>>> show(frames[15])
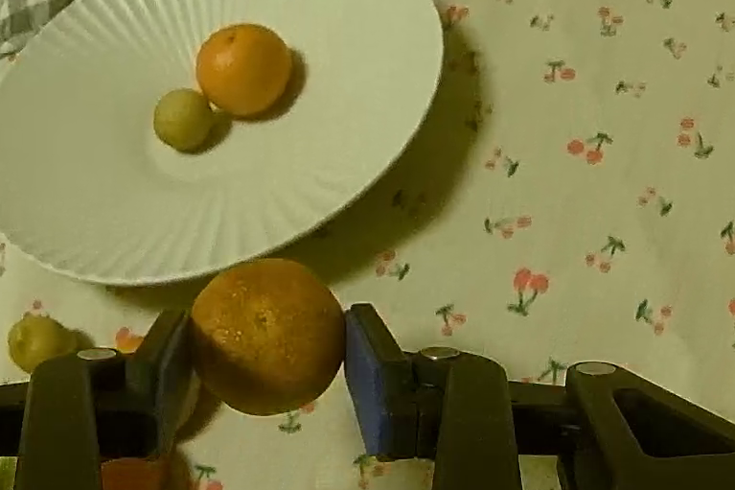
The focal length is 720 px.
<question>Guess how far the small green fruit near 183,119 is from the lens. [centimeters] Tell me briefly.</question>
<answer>Looks like 30.5 cm.</answer>
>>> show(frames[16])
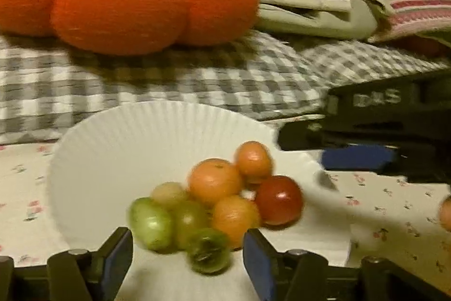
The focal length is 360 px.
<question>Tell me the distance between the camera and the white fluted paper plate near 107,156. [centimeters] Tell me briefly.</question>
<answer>About 25.6 cm from the camera.</answer>
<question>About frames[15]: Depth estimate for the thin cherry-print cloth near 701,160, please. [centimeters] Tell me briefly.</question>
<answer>22.9 cm from the camera.</answer>
